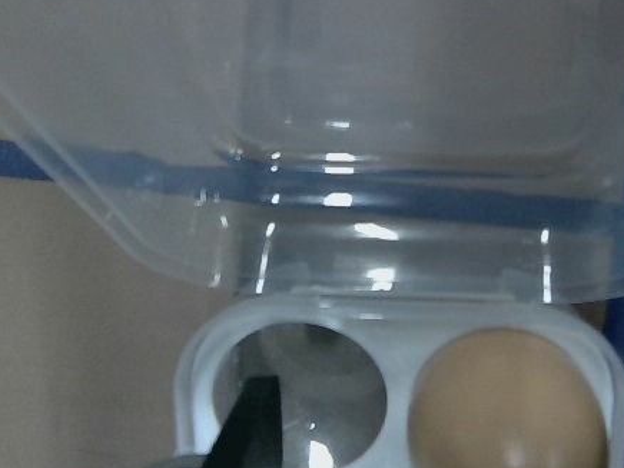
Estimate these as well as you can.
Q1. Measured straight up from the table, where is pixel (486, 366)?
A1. 0.043 m.

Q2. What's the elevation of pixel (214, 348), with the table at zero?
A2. 0.028 m.

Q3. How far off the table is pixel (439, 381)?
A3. 0.042 m.

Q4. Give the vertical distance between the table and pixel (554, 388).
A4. 0.046 m.

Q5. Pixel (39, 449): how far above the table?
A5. 0.000 m.

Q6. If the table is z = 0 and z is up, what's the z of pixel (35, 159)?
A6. 0.000 m.

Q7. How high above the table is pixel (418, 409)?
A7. 0.041 m.

